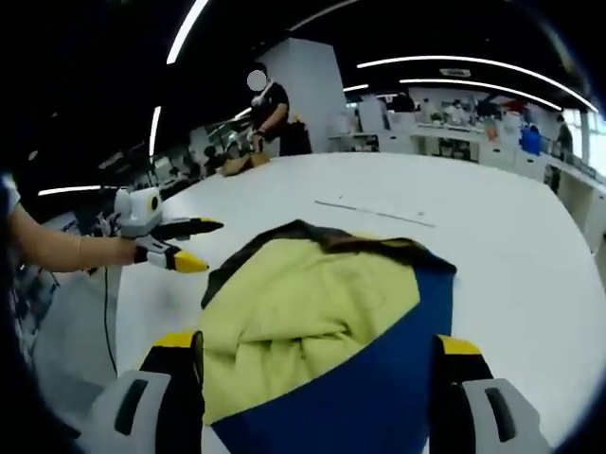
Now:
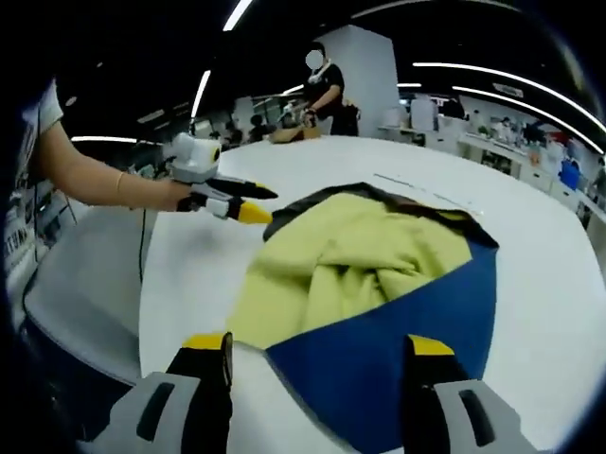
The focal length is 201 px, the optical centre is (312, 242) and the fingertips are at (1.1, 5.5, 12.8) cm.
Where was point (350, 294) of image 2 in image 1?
[277, 369]
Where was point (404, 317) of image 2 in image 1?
[332, 392]
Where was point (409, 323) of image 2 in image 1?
[339, 398]
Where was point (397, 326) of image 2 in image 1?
[325, 403]
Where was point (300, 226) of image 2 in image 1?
[230, 291]
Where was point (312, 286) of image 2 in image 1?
[236, 367]
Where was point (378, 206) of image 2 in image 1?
[312, 249]
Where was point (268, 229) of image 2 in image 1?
[206, 295]
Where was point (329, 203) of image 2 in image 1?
[260, 256]
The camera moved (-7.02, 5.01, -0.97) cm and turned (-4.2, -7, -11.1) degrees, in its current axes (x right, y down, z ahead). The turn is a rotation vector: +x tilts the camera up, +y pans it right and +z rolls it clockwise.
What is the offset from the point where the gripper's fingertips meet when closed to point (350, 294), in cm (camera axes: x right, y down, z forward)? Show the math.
Same point in image 1: (277, 369)
Lens distortion: too large to triangulate
Depth ≈ 18.0 cm
Right of the camera ≈ 3.5 cm
Down from the camera ≈ 4.8 cm
From the fingertips = (right, down, depth) - fingertips = (3.5, 4.8, 18.0) - (1.1, 5.5, 12.8) = (2.4, -0.7, 5.2) cm
Is that point where the fingertips would close? no
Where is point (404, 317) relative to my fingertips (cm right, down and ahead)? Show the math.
Same point in image 1: (332, 392)
Lens distortion: too large to triangulate
Depth ≈ 13.7 cm
Right of the camera ≈ 7.1 cm
Down from the camera ≈ 5.8 cm
From the fingertips = (right, down, depth) - fingertips = (7.1, 5.8, 13.7) - (1.1, 5.5, 12.8) = (6.0, 0.3, 0.9) cm
Is that point where the fingertips would close? no
